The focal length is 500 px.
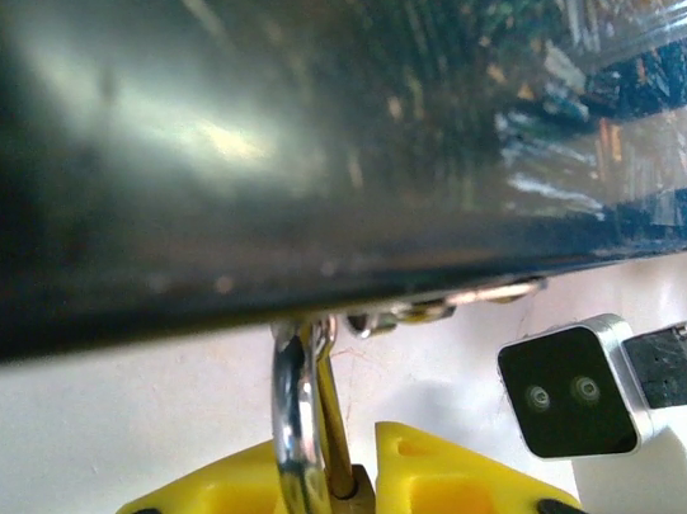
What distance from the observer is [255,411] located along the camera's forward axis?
13.2 centimetres

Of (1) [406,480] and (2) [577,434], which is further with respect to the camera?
(2) [577,434]

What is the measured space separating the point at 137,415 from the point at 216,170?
0.077 metres

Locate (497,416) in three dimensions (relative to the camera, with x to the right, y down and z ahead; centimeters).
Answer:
(7.8, 8.2, 25.4)

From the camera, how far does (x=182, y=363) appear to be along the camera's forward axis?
4.55 inches

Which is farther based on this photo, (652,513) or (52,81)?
(652,513)

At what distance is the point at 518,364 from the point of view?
7.06 inches

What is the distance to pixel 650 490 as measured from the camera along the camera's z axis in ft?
0.510

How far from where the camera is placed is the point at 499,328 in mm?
264

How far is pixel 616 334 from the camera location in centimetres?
16.1

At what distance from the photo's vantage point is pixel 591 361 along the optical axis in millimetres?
160

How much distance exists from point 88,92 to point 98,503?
0.289ft

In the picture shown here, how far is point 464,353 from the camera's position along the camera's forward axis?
9.03 inches

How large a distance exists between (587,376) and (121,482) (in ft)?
0.453

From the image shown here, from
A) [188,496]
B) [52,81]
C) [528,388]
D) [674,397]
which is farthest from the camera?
[528,388]

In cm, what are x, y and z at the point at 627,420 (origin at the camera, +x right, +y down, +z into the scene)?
(8.6, 4.9, 15.0)

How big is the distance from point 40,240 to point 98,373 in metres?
0.070
